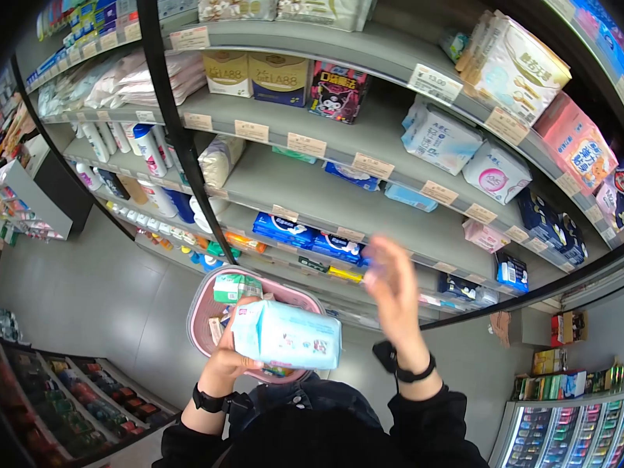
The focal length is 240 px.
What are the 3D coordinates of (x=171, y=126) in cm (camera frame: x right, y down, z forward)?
(-22.9, -17.7, 31.2)

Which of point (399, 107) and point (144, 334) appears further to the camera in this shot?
point (144, 334)

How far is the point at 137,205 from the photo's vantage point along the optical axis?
0.768 meters

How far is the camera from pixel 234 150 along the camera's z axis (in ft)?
1.615

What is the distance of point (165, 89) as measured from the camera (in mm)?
256

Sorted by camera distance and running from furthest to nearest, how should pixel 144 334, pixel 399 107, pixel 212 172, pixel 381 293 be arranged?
pixel 144 334
pixel 212 172
pixel 399 107
pixel 381 293

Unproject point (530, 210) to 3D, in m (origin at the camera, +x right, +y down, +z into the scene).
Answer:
(0.397, -0.050, 0.300)

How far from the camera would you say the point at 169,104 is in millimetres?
279

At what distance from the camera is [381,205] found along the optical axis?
54.4 centimetres

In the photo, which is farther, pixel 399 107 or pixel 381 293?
pixel 399 107

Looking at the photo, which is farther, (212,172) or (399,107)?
(212,172)

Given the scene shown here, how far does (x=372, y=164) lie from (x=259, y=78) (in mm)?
219

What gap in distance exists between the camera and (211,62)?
0.980 ft

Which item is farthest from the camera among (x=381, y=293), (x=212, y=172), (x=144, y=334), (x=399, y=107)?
(x=144, y=334)

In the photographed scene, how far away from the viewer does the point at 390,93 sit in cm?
40.8

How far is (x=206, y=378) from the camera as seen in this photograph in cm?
29.1

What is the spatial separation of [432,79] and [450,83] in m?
0.019

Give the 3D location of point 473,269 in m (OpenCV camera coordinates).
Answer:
(0.397, 0.084, 0.489)

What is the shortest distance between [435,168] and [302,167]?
32.0 centimetres

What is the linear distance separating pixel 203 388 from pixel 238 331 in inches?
5.60

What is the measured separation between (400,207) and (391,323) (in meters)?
0.350

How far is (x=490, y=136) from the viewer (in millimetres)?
281

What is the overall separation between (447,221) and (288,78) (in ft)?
1.611
